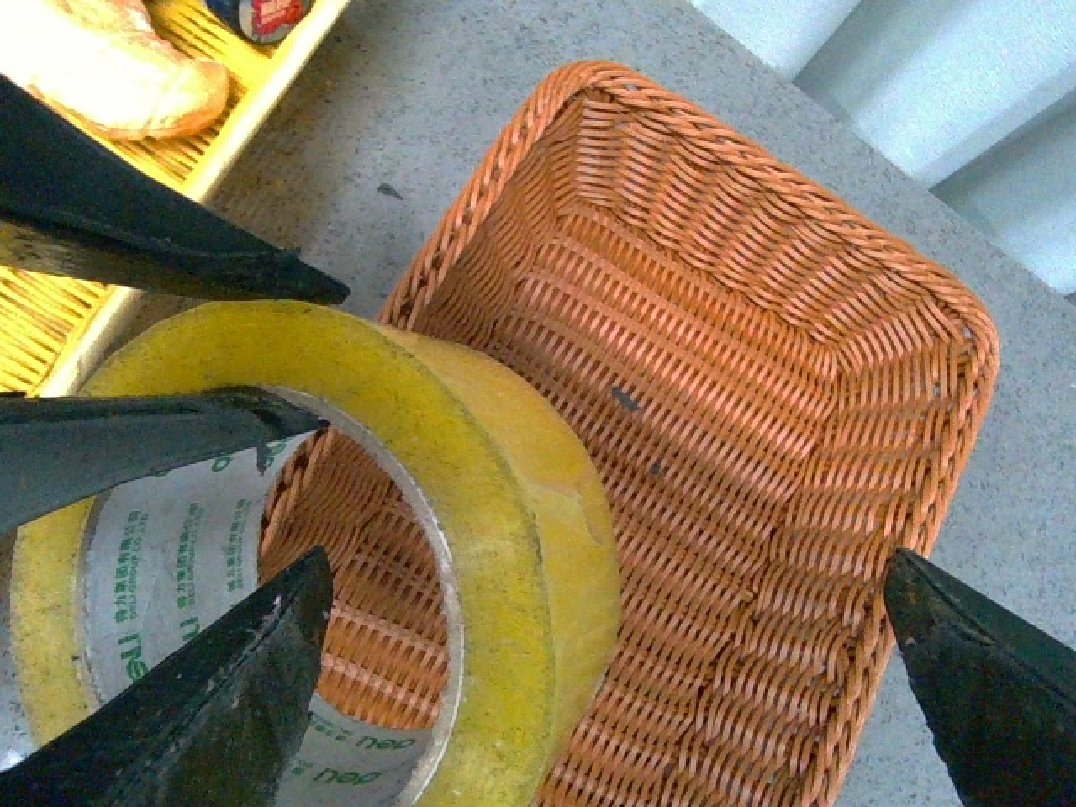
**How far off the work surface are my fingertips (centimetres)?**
The tips are 21.8 centimetres up.

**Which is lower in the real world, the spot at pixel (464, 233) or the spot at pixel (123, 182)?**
The spot at pixel (464, 233) is lower.

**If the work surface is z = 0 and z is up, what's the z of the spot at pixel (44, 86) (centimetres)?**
It's 4.2 centimetres up.

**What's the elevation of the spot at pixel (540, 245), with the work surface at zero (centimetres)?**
It's 1.7 centimetres up.

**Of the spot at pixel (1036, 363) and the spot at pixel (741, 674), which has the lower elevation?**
It's the spot at pixel (1036, 363).

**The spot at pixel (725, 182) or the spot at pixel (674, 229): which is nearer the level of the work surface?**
The spot at pixel (674, 229) is lower.

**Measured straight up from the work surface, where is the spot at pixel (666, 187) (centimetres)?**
It's 3.7 centimetres up.

